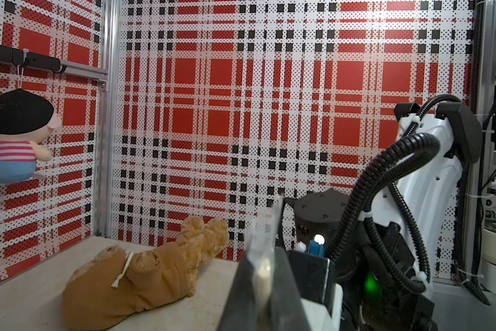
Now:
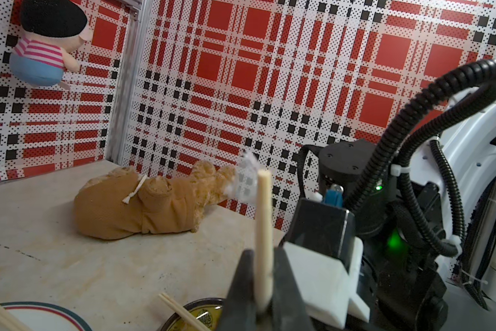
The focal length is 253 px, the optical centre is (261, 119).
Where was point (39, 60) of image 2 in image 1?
[9, 160]
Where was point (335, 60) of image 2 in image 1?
[300, 93]
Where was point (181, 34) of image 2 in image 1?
[151, 94]
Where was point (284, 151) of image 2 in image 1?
[270, 188]
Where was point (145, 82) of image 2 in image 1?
[122, 148]
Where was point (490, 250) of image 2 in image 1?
[479, 243]
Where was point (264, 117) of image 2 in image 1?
[244, 158]
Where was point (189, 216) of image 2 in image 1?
[183, 282]
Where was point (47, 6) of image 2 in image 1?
[11, 106]
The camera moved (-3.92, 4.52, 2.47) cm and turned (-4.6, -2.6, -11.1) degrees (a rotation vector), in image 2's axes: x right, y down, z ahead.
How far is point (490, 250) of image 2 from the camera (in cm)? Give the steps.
In image 1: (479, 243)
Lens distortion: small, but non-square pixels can throw off triangulation
Depth by eye ≈ 56.9 cm
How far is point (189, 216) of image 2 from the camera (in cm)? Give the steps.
In image 1: (183, 282)
Lens distortion: small, but non-square pixels can throw off triangulation
Depth by eye ≈ 49.3 cm
